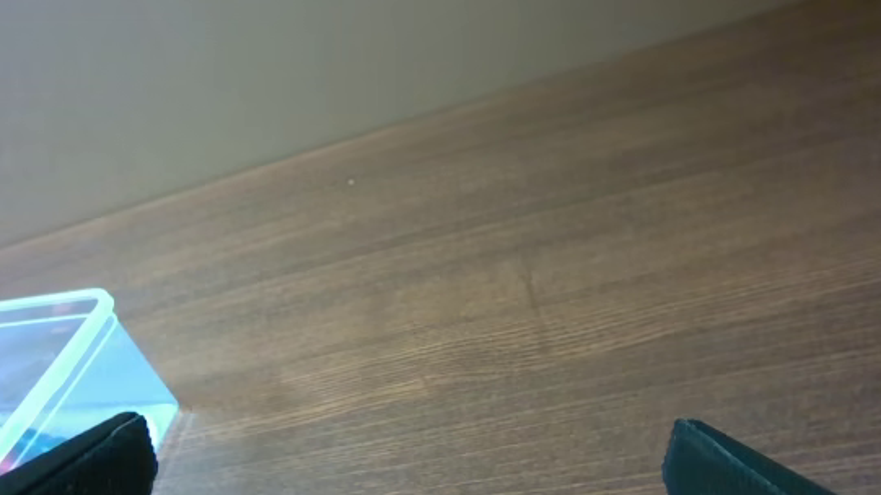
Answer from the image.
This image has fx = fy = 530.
The distance from the fingertips to the container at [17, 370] is 39.4 cm.
